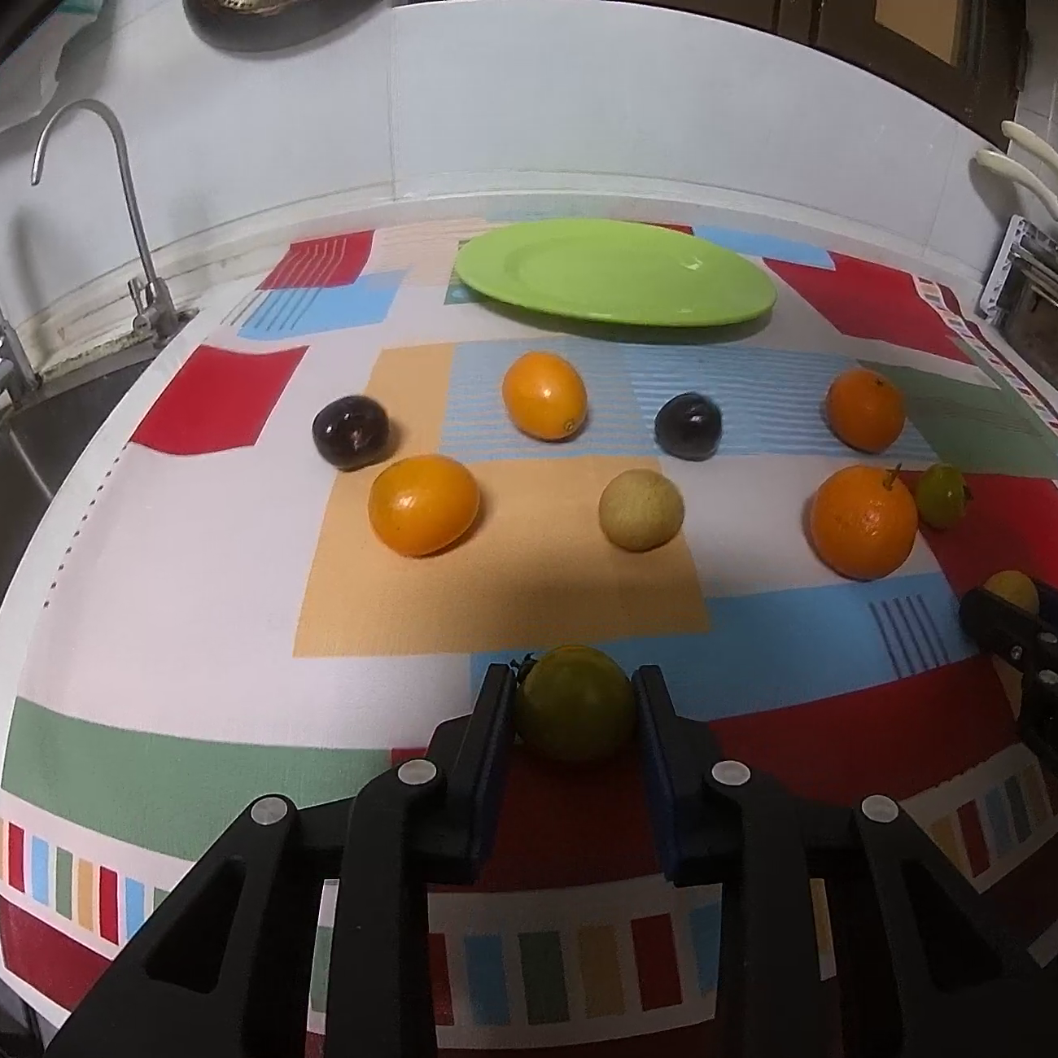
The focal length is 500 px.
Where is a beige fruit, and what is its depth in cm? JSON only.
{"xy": [642, 511], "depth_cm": 15.3}
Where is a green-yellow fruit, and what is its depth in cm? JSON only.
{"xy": [575, 713], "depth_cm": 10.1}
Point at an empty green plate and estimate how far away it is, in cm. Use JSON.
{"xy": [616, 273], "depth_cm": 31.6}
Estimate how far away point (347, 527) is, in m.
0.17
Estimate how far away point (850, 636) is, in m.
0.15
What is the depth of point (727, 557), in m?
0.17
